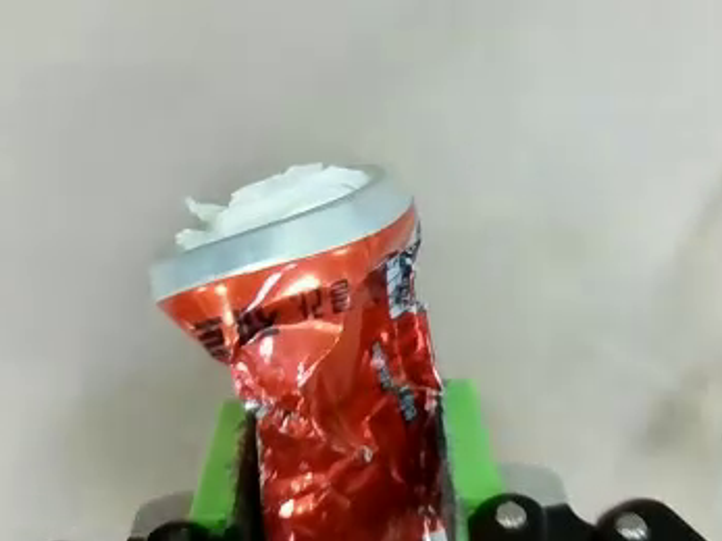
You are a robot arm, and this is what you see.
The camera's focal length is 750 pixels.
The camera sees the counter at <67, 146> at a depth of 186 millimetres.
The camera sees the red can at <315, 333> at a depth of 125 millimetres.
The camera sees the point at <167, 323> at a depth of 194 millimetres.
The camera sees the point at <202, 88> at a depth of 185 millimetres.
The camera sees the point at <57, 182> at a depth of 187 millimetres.
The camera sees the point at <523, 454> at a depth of 202 millimetres.
